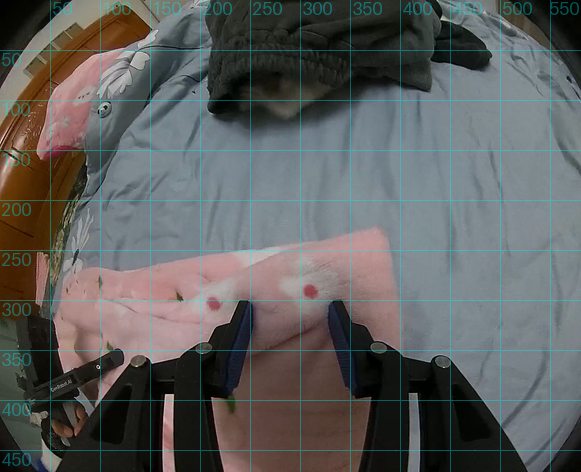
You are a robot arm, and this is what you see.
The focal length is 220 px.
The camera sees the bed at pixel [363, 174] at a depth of 153 millimeters.
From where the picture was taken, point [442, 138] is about 137 millimeters away.
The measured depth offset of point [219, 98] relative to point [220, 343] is 117 millimeters.
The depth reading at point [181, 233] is 199 millimeters.
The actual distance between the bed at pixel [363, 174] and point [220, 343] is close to 144 millimeters.
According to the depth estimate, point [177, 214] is 207 millimeters from the camera.
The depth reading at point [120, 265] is 240 millimeters.
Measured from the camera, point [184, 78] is 257 millimeters away.
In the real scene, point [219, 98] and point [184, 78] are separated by 163 millimeters, point to point.
